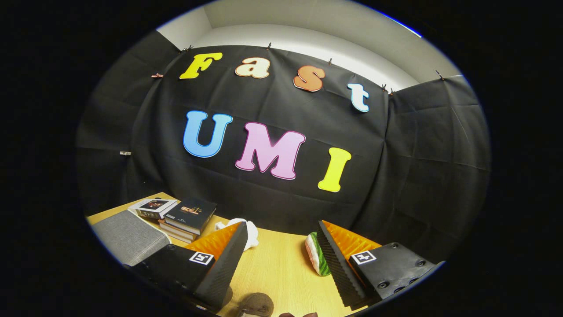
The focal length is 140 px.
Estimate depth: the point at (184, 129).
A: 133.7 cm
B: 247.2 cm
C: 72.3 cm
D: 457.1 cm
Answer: C
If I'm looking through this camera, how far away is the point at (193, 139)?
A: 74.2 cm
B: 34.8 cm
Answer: A
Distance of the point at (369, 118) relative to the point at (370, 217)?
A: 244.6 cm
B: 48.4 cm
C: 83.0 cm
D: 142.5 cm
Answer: C
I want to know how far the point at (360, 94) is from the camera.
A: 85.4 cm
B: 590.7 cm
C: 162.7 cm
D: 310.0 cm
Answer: A
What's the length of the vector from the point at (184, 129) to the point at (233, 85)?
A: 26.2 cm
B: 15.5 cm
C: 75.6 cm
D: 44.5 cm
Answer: D
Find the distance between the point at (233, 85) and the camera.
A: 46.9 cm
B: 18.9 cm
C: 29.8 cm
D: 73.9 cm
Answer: D
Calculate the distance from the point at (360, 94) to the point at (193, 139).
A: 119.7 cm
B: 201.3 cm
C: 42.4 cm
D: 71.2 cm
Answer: A
